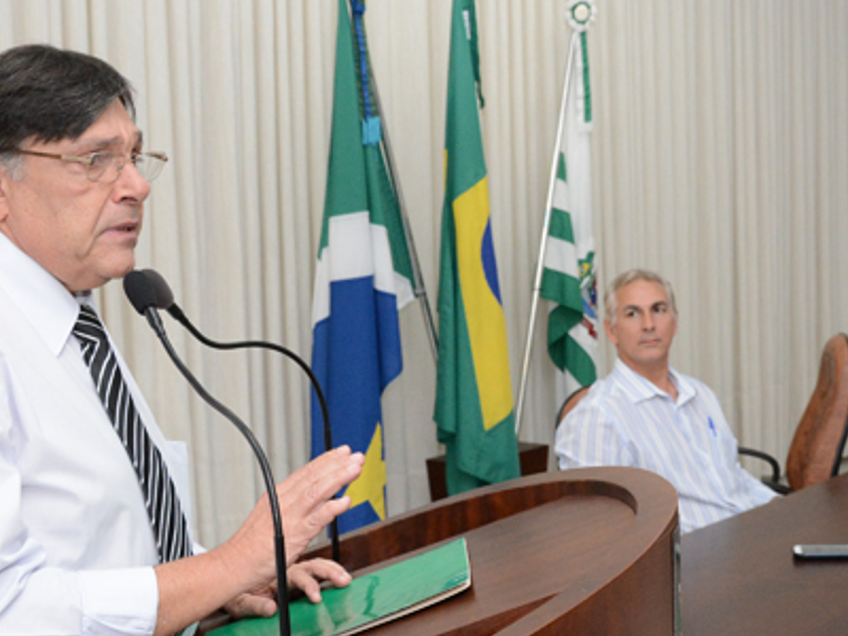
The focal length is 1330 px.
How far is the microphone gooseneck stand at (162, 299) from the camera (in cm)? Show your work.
Edges: (123, 278), (338, 550)
Real span ≈ 35.0 cm
Apparent span = √((338 - 123)² + (550 - 278)²) = 347 px
Distance from the camera = focal length · real span / apparent span = 1330 · 35.0 / 347 = 134.1 cm
